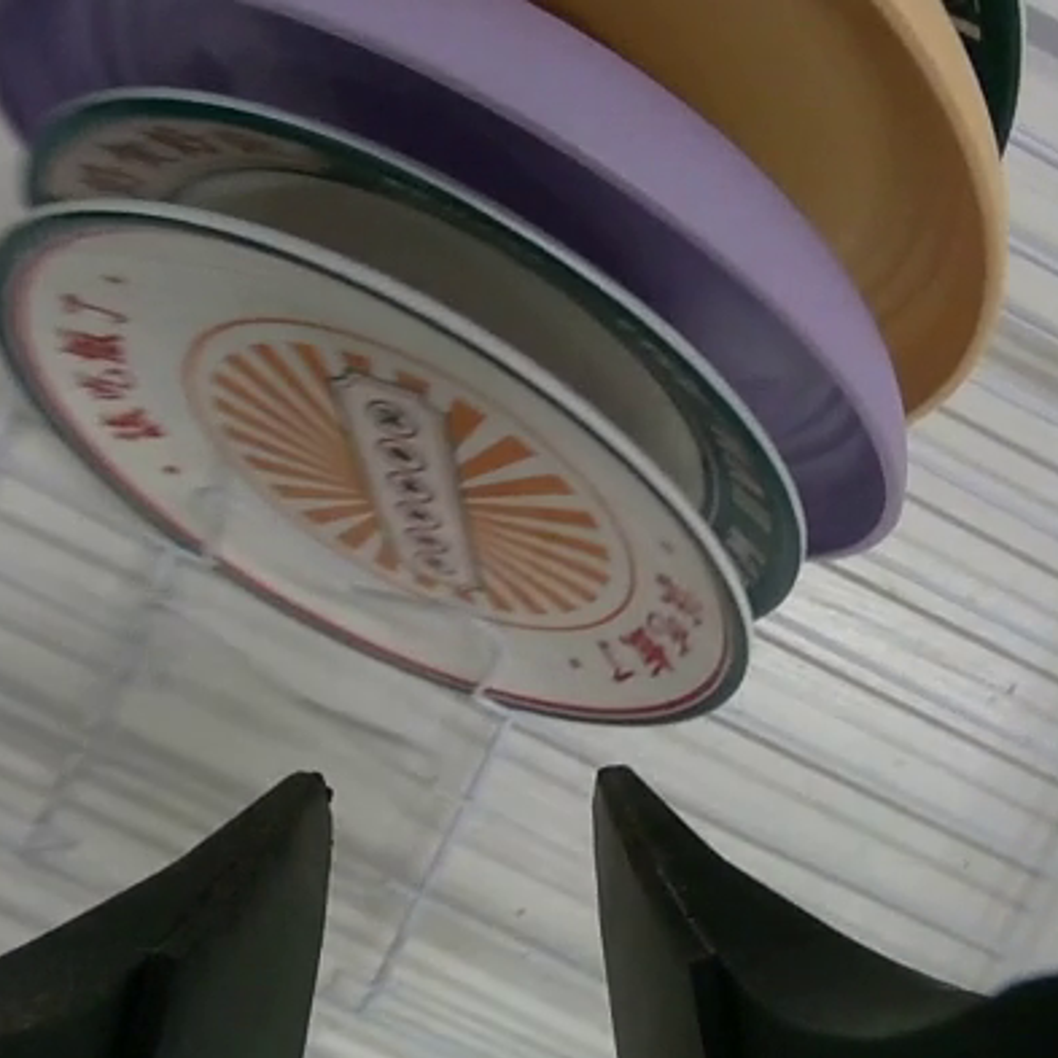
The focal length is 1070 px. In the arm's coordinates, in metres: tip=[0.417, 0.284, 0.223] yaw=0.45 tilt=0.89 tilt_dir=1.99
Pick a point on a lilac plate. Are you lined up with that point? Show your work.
Lilac plate: pixel (488, 92)
Where the gripper would land, going straight down: (461, 725)
Offset right in the picture: about 0.005 m
Offset up in the picture: about 0.088 m
Picture right, in the arm's axes = (cos(yaw), sin(yaw)) = (cos(0.45), sin(0.45)) = (0.900, 0.435)
Picture up, in the arm's axes = (-sin(yaw), cos(yaw)) = (-0.435, 0.900)
Move = offset right * picture right + offset up * picture up = 0.005 * (0.900, 0.435) + 0.088 * (-0.435, 0.900) = (-0.034, 0.081) m
Target = tip + move = (0.417, 0.284) + (-0.034, 0.081) = (0.383, 0.365) m
Distance to move = sqrt((-0.034)^2 + 0.081^2) = 0.088 m
Lined up (within 0.02 m)? 0.088 >= 0.02, so no
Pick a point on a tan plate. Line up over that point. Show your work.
Tan plate: pixel (849, 95)
Where the gripper would land, going straight down: (461, 725)
Offset right in the picture: about 0.066 m
Offset up in the picture: about 0.112 m
Picture right, in the arm's axes = (cos(yaw), sin(yaw)) = (cos(0.45), sin(0.45)) = (0.900, 0.435)
Picture up, in the arm's axes = (-sin(yaw), cos(yaw)) = (-0.435, 0.900)
Move = offset right * picture right + offset up * picture up = 0.066 * (0.900, 0.435) + 0.112 * (-0.435, 0.900) = (0.011, 0.130) m
Target = tip + move = (0.417, 0.284) + (0.011, 0.130) = (0.428, 0.414) m
Distance to move = sqrt(0.011^2 + 0.130^2) = 0.130 m
Lined up before moving (within 0.02 m)? 0.130 >= 0.02, so no
